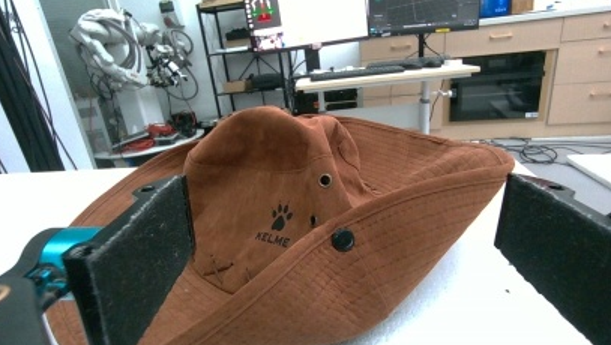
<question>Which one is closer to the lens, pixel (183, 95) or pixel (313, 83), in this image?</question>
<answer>pixel (313, 83)</answer>
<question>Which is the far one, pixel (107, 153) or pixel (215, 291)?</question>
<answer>pixel (107, 153)</answer>
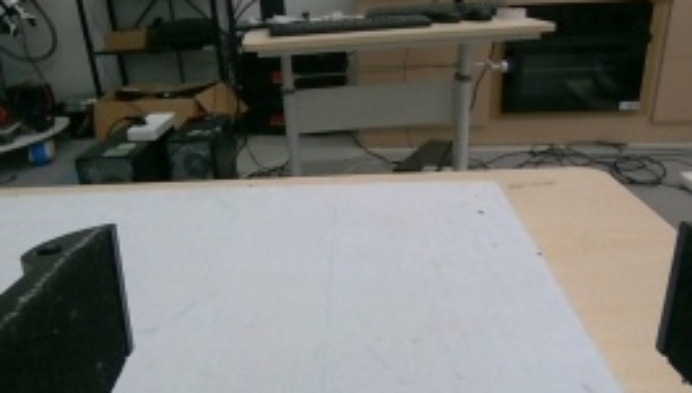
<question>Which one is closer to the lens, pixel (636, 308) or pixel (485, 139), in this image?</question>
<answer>pixel (636, 308)</answer>
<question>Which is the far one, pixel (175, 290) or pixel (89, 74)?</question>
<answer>pixel (89, 74)</answer>
